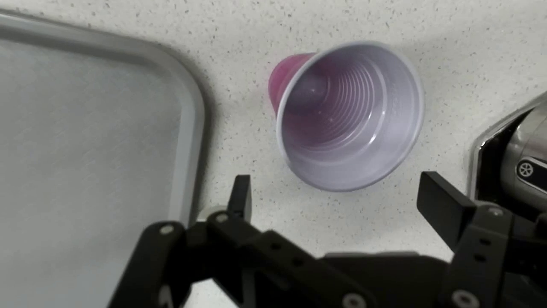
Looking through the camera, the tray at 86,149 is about 27 cm away.
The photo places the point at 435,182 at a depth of 14 cm.
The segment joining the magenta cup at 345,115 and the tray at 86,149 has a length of 22 cm.
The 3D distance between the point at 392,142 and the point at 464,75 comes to 18 cm.
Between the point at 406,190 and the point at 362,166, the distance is 18 cm.
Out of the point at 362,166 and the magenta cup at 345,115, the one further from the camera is the magenta cup at 345,115.
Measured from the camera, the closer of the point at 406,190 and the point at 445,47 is the point at 445,47.
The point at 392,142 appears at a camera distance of 21 cm.
